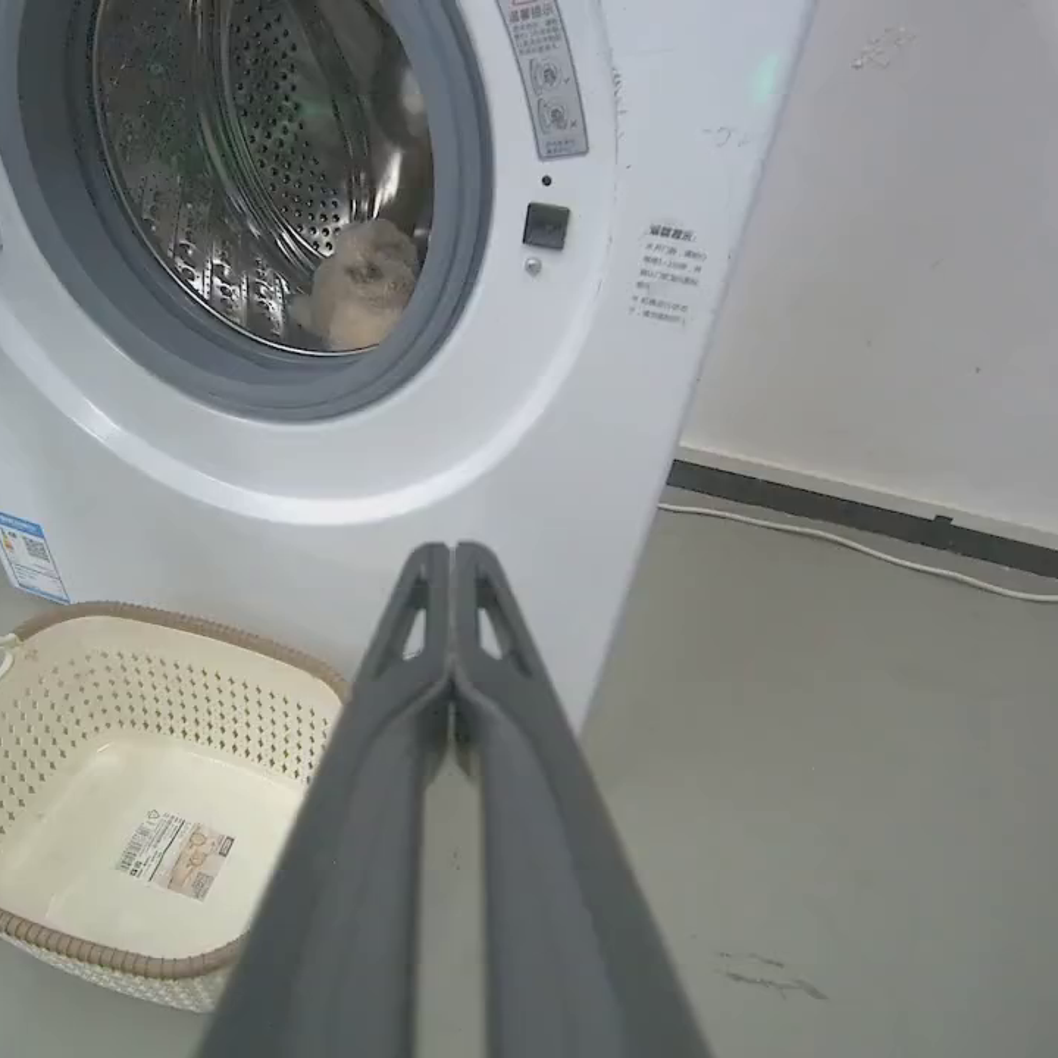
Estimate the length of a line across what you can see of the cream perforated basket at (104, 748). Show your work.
True span ≈ 25.5 cm
Edges: (21, 947), (163, 611)
Span in the image = sqrt((163 - 21)^2 + (947 - 611)^2) = 365 px
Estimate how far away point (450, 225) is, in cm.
39.6
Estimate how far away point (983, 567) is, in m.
0.922
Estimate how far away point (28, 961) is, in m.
0.517
